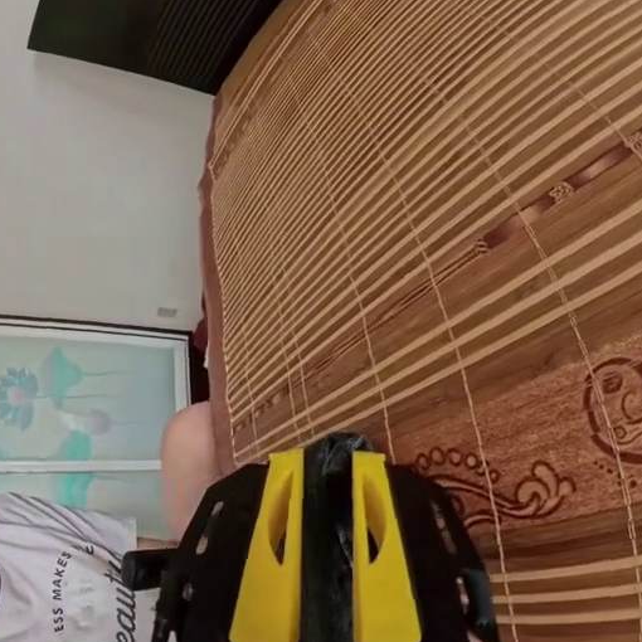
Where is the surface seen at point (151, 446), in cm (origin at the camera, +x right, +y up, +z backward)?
(-122.9, -83.7, -226.4)

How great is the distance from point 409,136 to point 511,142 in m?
0.115

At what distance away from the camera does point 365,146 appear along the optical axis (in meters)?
0.389

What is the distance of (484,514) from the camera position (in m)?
0.198

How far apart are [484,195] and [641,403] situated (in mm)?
182

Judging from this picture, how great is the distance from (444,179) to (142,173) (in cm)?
170.9

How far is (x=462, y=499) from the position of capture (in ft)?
0.704

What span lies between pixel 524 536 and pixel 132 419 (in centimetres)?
263.6

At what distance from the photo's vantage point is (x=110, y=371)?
7.709ft

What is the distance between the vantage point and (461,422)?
0.765 feet

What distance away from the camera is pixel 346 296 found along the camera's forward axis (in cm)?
36.9

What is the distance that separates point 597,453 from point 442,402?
4.64 inches

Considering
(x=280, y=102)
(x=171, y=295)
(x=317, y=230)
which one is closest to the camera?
(x=317, y=230)

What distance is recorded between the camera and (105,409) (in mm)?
2193

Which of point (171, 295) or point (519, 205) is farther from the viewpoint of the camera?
point (171, 295)

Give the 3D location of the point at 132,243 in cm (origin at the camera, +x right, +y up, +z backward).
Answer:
(-108.0, 49.5, -192.9)

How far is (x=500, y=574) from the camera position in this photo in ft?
0.564

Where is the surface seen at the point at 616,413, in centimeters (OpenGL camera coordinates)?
(16.4, -4.0, -15.1)

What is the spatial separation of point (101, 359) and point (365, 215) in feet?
8.582

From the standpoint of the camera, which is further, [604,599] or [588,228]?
[588,228]

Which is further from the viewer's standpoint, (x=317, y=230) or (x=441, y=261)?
(x=317, y=230)

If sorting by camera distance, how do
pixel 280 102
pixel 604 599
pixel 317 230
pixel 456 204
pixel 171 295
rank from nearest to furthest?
pixel 604 599 → pixel 456 204 → pixel 317 230 → pixel 280 102 → pixel 171 295

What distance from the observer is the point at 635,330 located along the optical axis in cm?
15.3
